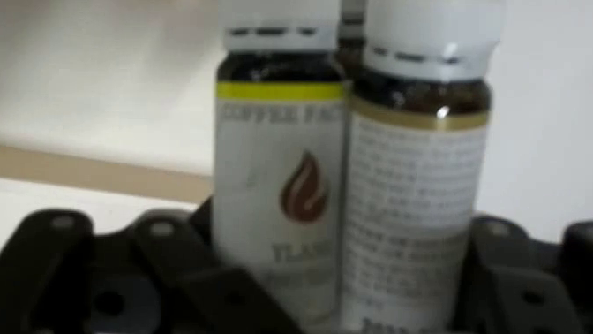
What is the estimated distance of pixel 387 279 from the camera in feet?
0.418

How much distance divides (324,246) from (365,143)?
0.023m

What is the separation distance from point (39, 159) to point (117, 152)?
3.3cm

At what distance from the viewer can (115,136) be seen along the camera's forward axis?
0.874 feet

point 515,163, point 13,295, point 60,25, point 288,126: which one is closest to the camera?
point 13,295

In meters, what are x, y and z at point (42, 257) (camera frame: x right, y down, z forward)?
(-0.044, 0.016, 0.109)

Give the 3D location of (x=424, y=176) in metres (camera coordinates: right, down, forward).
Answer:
(0.022, 0.001, 0.123)

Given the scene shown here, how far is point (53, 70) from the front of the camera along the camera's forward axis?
0.813 feet

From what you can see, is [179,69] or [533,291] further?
[179,69]

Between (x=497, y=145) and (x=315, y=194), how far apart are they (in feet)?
0.742

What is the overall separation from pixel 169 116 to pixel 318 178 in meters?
0.155

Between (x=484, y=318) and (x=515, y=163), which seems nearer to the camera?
(x=484, y=318)

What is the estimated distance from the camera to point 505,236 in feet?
0.431

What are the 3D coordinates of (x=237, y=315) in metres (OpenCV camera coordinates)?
(-0.009, 0.021, 0.095)

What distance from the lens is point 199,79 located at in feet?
0.886

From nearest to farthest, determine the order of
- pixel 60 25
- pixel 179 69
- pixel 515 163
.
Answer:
pixel 60 25 < pixel 179 69 < pixel 515 163

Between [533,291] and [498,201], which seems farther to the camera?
[498,201]

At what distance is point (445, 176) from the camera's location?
12.3 centimetres

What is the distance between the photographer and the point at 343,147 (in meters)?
0.132

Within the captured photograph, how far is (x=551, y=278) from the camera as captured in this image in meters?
0.110

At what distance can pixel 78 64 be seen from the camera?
25.0 cm

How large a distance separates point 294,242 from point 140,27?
0.156 meters

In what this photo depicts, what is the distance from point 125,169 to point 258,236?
0.527 feet
